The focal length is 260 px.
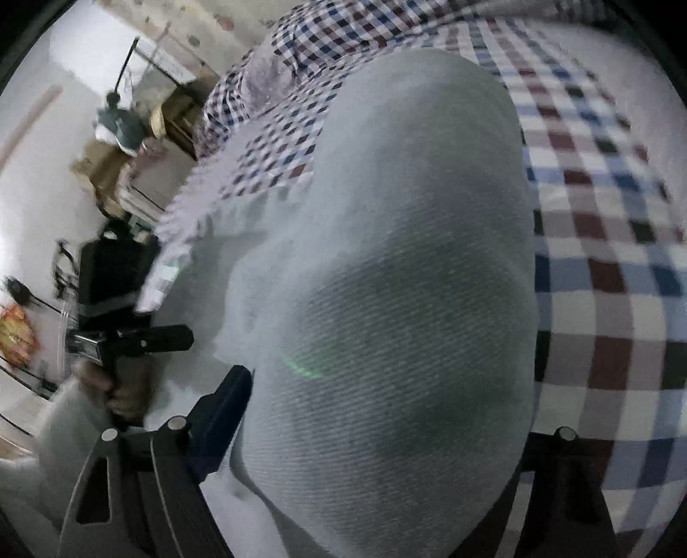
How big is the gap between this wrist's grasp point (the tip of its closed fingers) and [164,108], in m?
1.60

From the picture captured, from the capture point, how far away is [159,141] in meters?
0.96

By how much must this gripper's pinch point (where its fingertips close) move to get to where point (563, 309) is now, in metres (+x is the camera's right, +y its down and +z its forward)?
(0.106, -0.031, -0.037)

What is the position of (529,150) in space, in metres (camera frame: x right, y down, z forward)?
(0.147, -0.114, 0.141)

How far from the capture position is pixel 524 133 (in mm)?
147

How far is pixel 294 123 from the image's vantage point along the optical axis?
16.02 inches

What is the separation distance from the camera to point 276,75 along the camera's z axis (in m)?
0.56

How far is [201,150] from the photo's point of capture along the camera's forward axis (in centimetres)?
82.0

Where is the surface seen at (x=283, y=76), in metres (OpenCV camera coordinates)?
(-0.162, -0.645, 0.556)

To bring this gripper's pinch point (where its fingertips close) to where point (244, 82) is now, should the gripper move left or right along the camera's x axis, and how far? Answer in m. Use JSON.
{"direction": "left", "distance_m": 0.306}

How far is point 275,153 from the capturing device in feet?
1.25

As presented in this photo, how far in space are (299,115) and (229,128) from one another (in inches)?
20.72

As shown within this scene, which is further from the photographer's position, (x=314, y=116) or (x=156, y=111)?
(x=156, y=111)

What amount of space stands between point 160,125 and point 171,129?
77 mm

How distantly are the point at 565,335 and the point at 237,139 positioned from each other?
856 mm

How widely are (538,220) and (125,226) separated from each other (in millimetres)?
2024

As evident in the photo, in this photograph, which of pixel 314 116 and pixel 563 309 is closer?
pixel 563 309

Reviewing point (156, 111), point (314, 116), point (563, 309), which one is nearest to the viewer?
point (563, 309)

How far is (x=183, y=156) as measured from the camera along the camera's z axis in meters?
1.09

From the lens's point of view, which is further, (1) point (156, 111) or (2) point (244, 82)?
(1) point (156, 111)

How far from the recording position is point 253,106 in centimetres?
65.3

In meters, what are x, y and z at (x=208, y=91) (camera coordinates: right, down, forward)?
(-0.738, -1.171, 1.018)

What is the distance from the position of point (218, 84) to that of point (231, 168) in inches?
22.65

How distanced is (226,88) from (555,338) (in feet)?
3.55

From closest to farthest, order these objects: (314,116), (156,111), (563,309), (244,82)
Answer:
1. (563,309)
2. (314,116)
3. (244,82)
4. (156,111)

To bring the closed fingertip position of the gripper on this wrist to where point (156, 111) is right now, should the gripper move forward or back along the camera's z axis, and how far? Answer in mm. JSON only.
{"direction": "forward", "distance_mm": 760}

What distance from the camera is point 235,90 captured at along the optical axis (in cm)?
65.0
